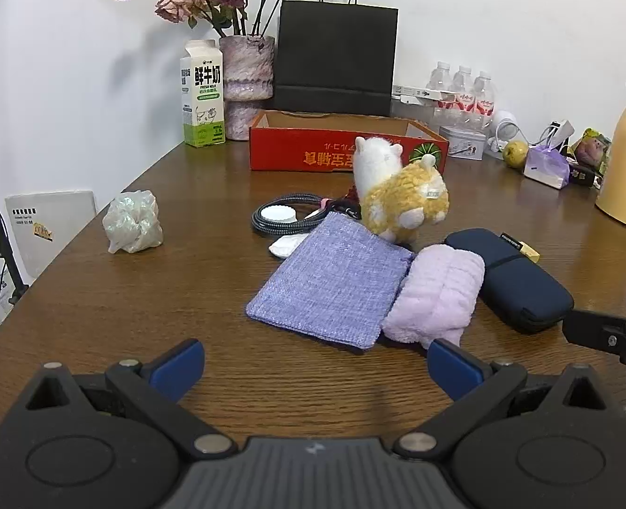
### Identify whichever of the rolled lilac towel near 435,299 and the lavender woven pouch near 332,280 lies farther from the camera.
The lavender woven pouch

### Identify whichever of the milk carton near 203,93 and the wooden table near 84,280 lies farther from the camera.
The milk carton

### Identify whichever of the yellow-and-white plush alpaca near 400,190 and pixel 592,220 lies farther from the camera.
Pixel 592,220

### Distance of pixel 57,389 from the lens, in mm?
Approximately 71 millimetres

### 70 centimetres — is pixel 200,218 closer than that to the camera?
Yes

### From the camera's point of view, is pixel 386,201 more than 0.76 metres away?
No

